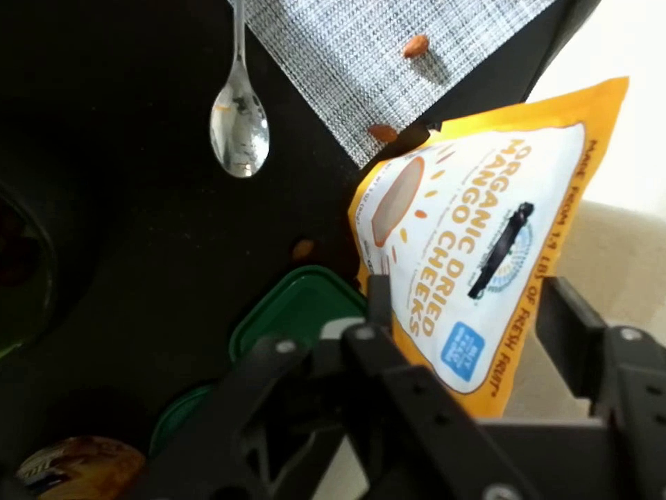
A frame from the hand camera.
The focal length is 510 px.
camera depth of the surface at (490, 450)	8cm
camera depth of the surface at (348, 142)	33cm
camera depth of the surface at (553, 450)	9cm
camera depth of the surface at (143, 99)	29cm
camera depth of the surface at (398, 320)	27cm
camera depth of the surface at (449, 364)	21cm
